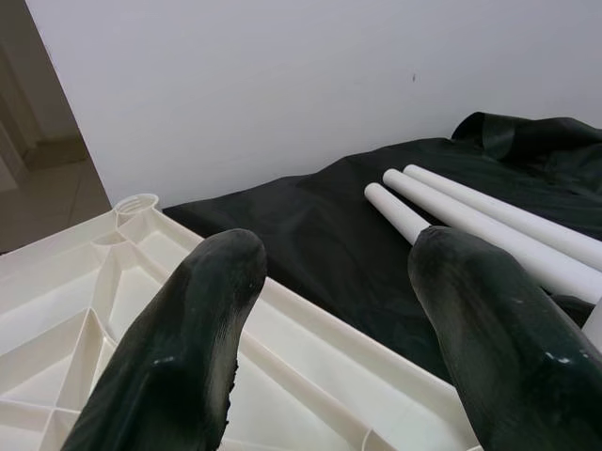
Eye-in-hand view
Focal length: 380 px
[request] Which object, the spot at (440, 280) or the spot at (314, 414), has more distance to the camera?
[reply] The spot at (314, 414).
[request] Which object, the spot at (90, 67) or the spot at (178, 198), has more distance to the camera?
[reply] The spot at (178, 198).
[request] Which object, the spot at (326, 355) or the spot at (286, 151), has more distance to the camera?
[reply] The spot at (286, 151).
